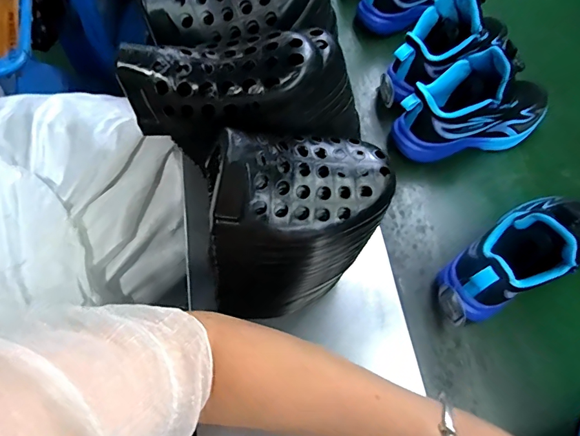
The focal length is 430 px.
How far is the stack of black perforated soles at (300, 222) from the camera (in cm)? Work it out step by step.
Edge pixels: (208, 178), (396, 178)
Real span across the view ≈ 16.8 cm
Span in pixels = 396 - 208 = 188 px
Depth = focal length × real span / span in pixels = 430 × 16.8 / 188 = 38.4 cm
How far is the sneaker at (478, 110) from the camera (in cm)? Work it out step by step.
Edge pixels: (402, 155), (534, 83)
Real span across the view ≈ 19.9 cm
Span in pixels = √((534 - 402)² + (155 - 83)²) = 150 px
Depth = focal length × real span / span in pixels = 430 × 19.9 / 150 = 57.0 cm
